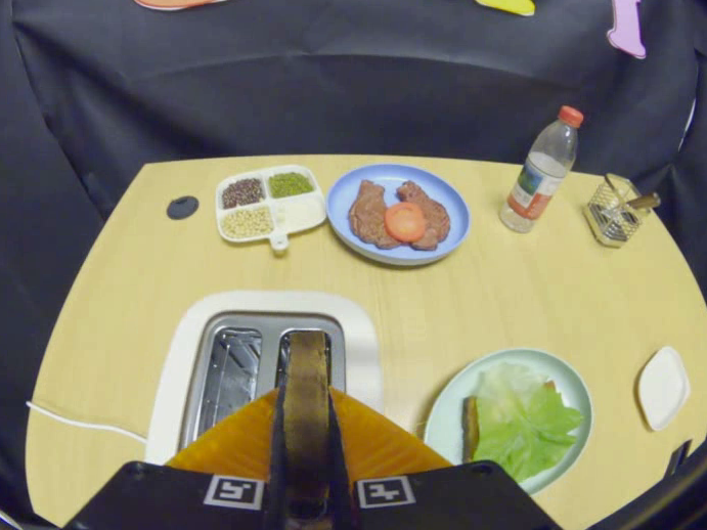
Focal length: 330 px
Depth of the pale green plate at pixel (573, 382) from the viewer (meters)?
0.285
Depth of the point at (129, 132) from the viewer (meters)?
0.535
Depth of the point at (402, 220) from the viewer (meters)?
0.440
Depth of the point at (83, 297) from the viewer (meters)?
0.330
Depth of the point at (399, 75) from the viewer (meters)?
0.554
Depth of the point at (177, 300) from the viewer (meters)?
0.354
